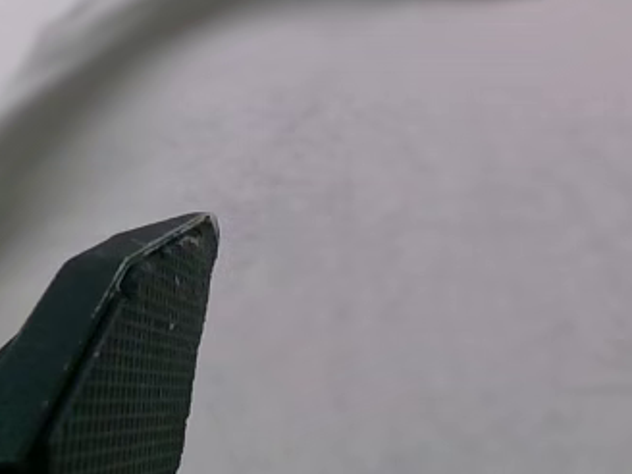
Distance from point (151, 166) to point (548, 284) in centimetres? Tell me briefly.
approx 18.1 centimetres

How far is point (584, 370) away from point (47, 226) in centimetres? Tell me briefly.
Roughly 22.8 centimetres.

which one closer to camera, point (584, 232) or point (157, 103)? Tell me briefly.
point (584, 232)

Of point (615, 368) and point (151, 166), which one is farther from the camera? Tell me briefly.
Point (151, 166), by depth.

